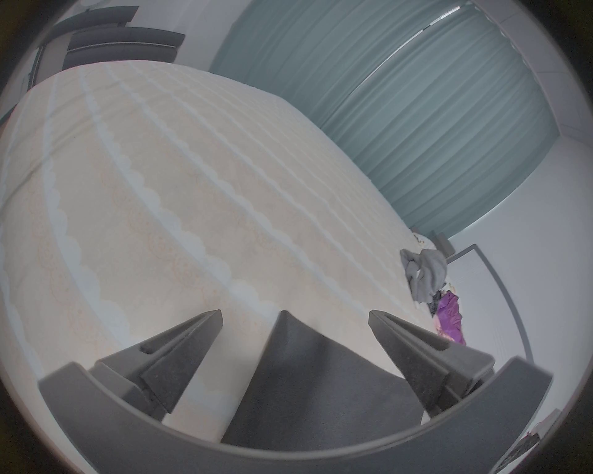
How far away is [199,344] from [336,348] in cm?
12.4

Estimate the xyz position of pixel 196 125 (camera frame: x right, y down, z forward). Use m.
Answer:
(-0.152, -0.171, 0.189)

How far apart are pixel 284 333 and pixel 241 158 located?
22.7cm

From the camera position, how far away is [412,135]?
101.4cm

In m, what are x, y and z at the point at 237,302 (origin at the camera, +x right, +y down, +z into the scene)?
(-0.045, 0.050, 0.114)

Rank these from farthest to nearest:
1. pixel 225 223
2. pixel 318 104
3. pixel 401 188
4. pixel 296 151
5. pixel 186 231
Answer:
pixel 401 188 → pixel 318 104 → pixel 296 151 → pixel 225 223 → pixel 186 231

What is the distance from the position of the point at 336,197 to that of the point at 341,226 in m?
0.106

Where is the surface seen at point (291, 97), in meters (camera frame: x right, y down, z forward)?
(-0.041, -1.277, 1.176)

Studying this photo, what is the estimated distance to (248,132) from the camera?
0.897 feet

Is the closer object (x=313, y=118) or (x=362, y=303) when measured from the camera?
(x=362, y=303)

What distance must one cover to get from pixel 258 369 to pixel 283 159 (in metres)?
0.319

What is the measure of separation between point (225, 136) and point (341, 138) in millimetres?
1369

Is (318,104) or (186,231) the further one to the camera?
(318,104)

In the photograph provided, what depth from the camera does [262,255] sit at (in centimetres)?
15.2

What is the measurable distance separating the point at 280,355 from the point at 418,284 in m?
0.436

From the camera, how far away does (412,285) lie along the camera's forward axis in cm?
37.3

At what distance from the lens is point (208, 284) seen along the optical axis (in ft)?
0.350

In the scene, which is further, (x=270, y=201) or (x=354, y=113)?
(x=354, y=113)

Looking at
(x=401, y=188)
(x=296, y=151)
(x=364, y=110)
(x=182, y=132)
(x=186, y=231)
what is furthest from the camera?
(x=401, y=188)

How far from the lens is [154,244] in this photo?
3.70 inches

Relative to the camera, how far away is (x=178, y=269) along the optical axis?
0.320ft

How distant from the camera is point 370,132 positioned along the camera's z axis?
1146mm

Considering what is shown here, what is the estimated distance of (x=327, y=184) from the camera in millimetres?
372
